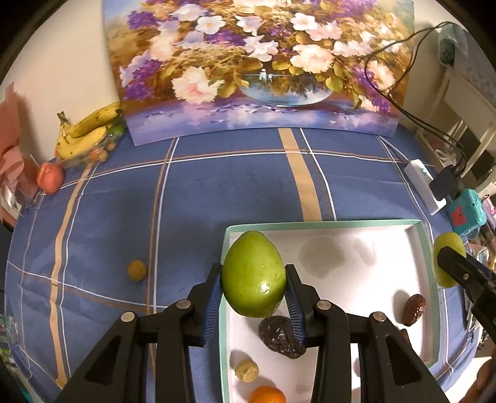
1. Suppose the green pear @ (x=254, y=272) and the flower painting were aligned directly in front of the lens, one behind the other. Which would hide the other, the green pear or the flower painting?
the green pear
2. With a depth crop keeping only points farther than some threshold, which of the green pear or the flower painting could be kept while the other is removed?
the flower painting
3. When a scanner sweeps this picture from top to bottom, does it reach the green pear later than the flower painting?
yes
